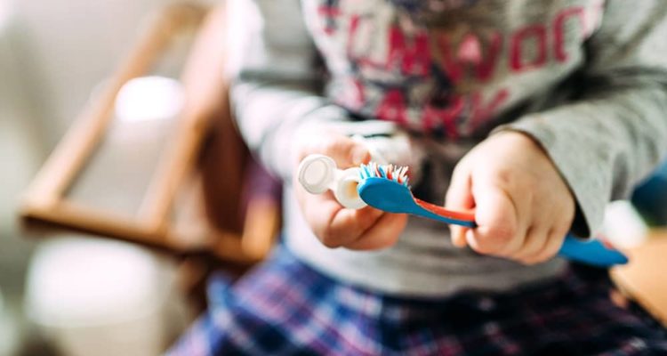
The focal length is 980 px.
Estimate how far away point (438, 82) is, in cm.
62.3
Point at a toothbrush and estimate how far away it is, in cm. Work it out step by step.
Location: (402, 200)
Edge pixels: (359, 182), (626, 262)
Span in the image = sqrt((626 - 359)**2 + (262 - 182)**2) = 279 px
Real span ~ 14.0 cm
Distance = focal length * real span / span in the image = 980 * 14.0 / 279 = 49.2 cm
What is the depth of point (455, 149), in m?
0.630
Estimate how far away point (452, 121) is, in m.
0.629
